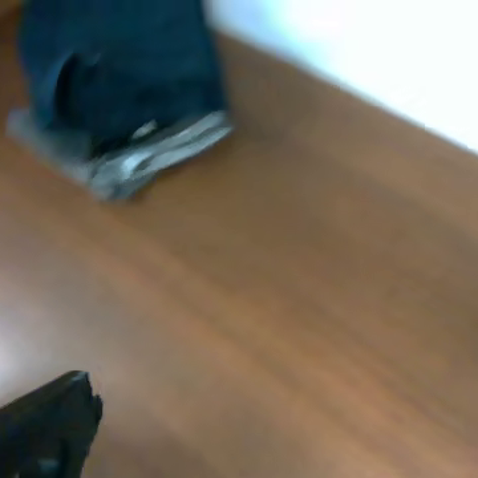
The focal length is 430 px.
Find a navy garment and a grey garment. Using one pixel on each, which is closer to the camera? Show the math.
Navy garment: at (118, 57), depth ≈ 56.1 cm
Grey garment: at (116, 173), depth ≈ 62.2 cm
Comparison: 56.1 < 62.2
Answer: navy garment
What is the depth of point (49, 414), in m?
0.078
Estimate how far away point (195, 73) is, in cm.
58.9
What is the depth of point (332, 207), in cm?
64.2
